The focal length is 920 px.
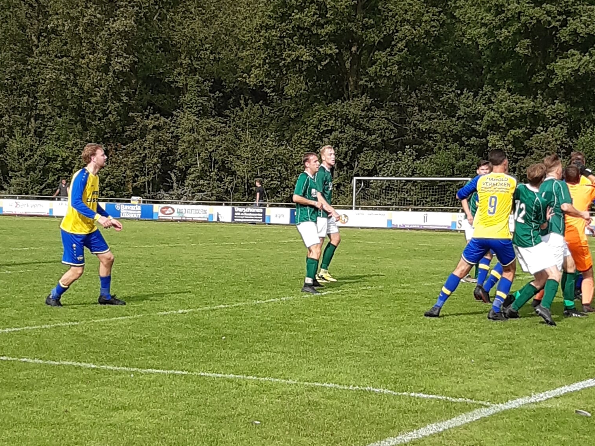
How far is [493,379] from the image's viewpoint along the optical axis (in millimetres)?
7429

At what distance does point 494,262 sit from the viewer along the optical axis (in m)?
19.6

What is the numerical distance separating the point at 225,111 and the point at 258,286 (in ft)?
150

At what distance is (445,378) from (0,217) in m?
39.3

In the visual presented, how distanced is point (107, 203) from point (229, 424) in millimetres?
41826

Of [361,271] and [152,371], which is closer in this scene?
[152,371]

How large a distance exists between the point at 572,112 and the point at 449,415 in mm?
46241

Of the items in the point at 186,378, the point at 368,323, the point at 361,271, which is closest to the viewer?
the point at 186,378

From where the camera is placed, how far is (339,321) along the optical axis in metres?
10.8

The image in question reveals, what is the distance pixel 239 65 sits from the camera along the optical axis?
58.3 m

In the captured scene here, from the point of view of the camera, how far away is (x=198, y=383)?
726cm

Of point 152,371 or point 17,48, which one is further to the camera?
point 17,48

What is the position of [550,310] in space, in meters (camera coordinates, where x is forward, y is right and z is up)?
(11.76, 3.24, -1.12)

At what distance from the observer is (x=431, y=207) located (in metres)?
41.9

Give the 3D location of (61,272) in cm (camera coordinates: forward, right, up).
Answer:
(1677, -426, -90)

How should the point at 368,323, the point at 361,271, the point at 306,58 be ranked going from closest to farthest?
1. the point at 368,323
2. the point at 361,271
3. the point at 306,58

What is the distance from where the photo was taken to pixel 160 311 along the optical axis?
11581 mm

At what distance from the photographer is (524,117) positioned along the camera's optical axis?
5034cm

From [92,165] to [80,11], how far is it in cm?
4756

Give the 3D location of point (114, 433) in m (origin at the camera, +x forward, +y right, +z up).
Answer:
(5.79, -1.14, -1.31)

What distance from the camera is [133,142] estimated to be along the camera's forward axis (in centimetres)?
5748

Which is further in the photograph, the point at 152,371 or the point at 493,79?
the point at 493,79

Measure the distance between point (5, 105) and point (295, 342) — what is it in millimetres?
54297
